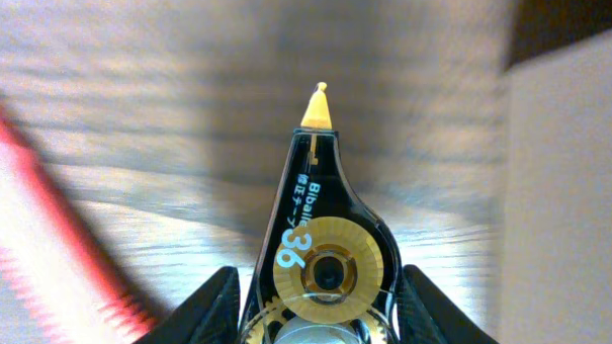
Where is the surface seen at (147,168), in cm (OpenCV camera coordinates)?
(-6.1, -0.1, 12.6)

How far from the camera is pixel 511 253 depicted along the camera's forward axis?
0.13m

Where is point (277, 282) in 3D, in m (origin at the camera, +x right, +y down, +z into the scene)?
(-0.007, 0.028, 0.083)

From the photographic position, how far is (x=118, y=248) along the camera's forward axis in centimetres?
13.0

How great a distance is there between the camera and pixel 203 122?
0.406ft

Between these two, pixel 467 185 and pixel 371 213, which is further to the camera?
pixel 467 185

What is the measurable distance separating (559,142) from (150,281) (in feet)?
0.55

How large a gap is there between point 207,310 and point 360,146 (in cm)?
7.8

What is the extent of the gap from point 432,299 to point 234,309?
5.1cm

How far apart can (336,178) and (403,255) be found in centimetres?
6.2

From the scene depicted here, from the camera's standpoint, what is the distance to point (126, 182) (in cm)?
12.7

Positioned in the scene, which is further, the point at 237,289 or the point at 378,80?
the point at 378,80

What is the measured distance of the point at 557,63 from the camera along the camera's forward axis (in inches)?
4.65

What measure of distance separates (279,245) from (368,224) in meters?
0.02

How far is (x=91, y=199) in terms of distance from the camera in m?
0.13

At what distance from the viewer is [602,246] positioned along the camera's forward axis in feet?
0.41

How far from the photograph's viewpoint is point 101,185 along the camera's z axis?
0.418ft

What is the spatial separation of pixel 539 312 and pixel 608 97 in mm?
87

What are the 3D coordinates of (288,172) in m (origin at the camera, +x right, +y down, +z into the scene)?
(-0.004, 0.000, 0.082)

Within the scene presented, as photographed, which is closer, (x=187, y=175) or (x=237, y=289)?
(x=237, y=289)

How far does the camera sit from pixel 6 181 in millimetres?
115
